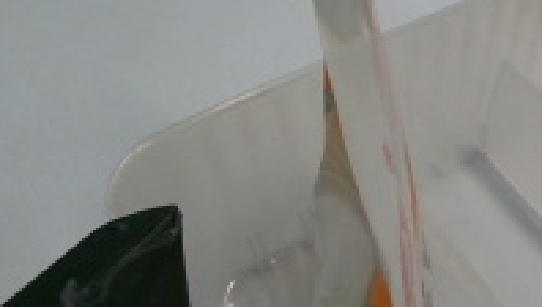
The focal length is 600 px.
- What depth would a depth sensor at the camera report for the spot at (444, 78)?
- It's roughly 0.247 m from the lens.
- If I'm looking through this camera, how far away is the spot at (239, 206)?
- Maybe 0.239 m.
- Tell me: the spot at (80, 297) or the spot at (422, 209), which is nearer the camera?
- Pretty sure it's the spot at (80, 297).
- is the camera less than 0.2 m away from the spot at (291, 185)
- no
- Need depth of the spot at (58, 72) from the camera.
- It's 0.367 m away.
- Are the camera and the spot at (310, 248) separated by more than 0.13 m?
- yes
